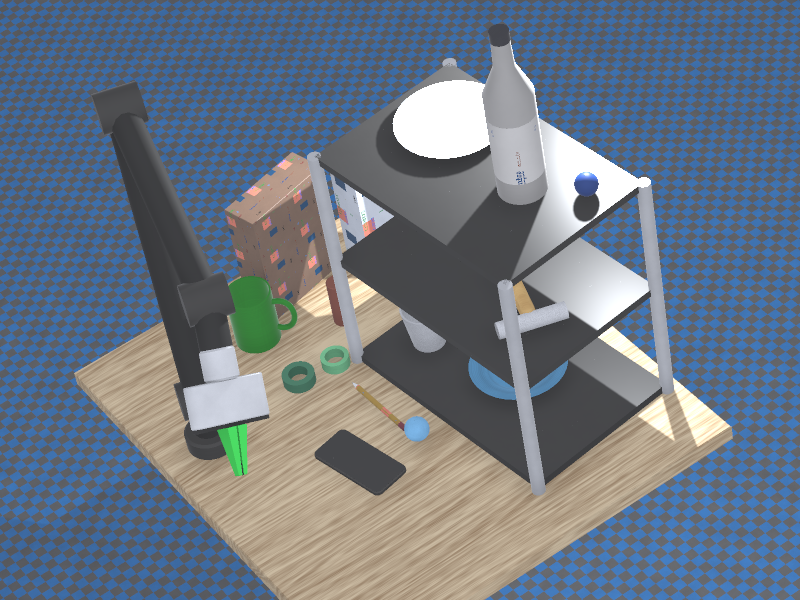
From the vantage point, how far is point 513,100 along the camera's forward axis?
423.4cm

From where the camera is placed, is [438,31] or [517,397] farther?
[438,31]

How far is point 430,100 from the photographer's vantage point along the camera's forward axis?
4547mm

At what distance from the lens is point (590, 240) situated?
628.2 centimetres

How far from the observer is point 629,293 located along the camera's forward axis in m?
4.51

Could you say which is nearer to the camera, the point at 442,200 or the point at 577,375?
the point at 442,200

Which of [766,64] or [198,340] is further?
[766,64]

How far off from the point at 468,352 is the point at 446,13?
8.270ft

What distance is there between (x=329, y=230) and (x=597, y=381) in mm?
489

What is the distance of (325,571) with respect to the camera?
4.51 meters

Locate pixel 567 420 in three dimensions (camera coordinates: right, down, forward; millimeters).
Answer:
(261, 188, 4638)

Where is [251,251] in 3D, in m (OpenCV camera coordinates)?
(-0.240, -0.078, 4.814)

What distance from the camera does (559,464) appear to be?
4575 millimetres

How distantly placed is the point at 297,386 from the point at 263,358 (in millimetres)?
107

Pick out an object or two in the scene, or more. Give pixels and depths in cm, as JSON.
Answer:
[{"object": "mug", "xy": [257, 315], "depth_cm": 480.3}, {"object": "ball", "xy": [586, 184], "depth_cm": 433.5}]

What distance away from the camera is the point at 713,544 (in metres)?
5.65

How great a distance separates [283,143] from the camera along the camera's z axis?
664.4 cm

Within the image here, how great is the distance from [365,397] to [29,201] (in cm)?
206.4
